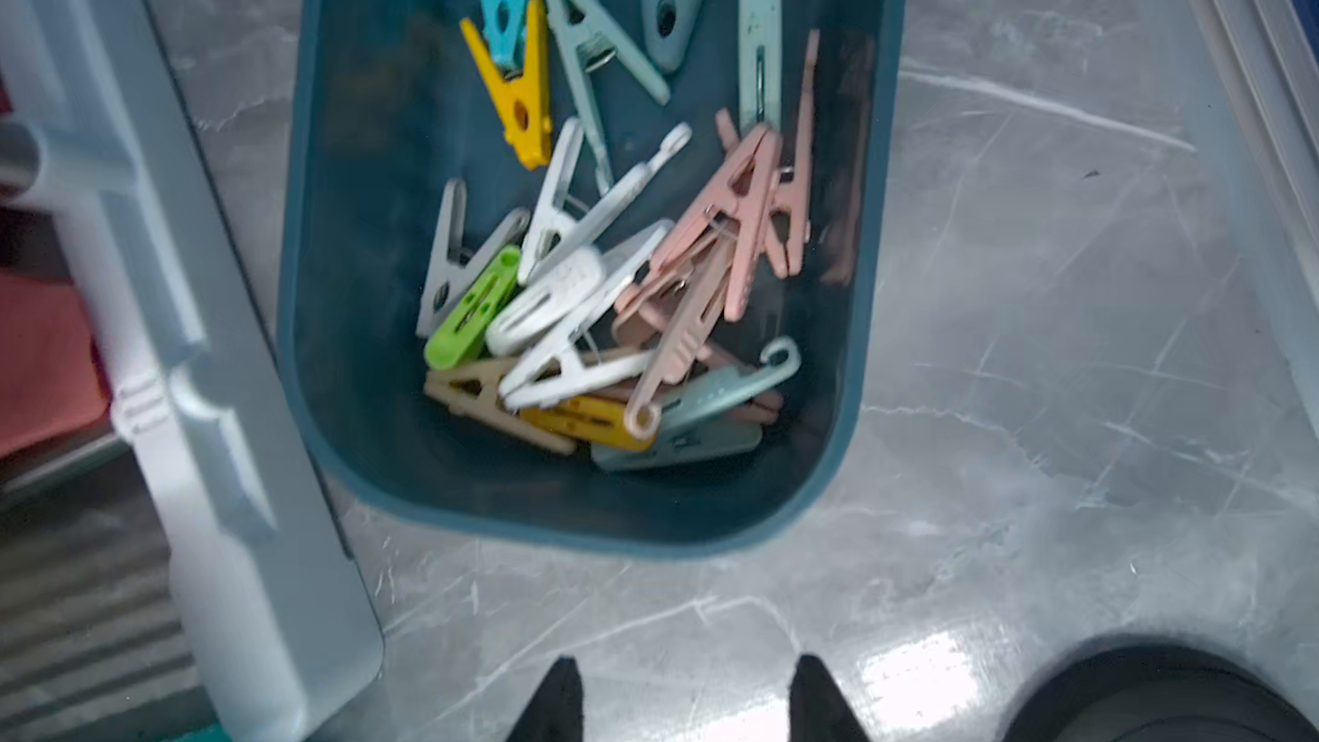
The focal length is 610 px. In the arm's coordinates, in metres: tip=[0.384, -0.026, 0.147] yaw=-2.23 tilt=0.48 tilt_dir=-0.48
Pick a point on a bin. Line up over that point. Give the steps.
Bin: pixel (362, 190)
Going straight down, the gripper lands at: (713, 552)
Error right in the image ≈ -0.114 m
Error up in the image ≈ 0.096 m
Image right, in the arm's axes = (cos(yaw), sin(yaw)) = (cos(-2.23), sin(-2.23)) = (-0.612, -0.790)
Image up, in the arm's axes = (-sin(yaw), cos(yaw)) = (0.790, -0.612)
Move = error right × image right + error up × image up = -0.114 × (-0.612, -0.790) + 0.096 × (0.790, -0.612) = (0.146, 0.031) m
Target = tip + move = (0.384, -0.026) + (0.146, 0.031) = (0.530, 0.005) m
Length of the move = √(0.146² + 0.031²) = 0.149 m
Lined up to begin with (within 0.02 m)? 0.149 ≥ 0.02, so no
